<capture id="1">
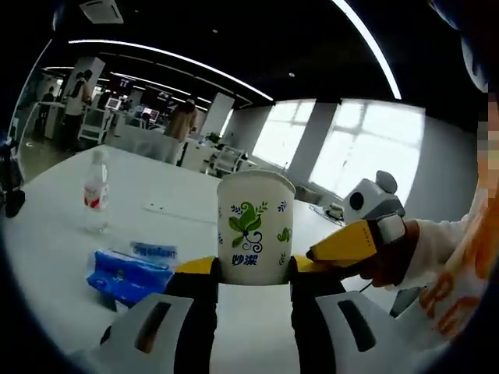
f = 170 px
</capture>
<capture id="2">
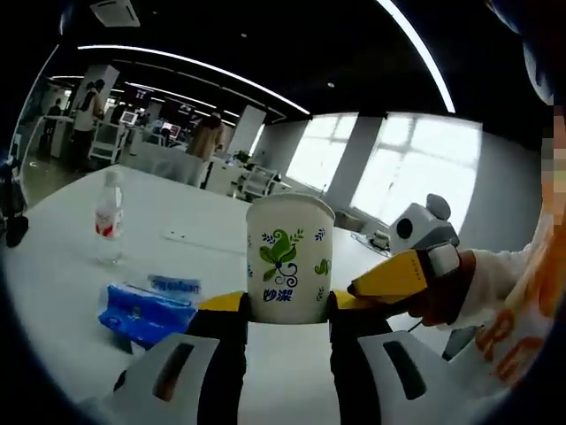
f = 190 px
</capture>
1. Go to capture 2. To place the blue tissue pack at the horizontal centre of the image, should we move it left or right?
Right.
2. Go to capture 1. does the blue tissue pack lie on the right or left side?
Left.
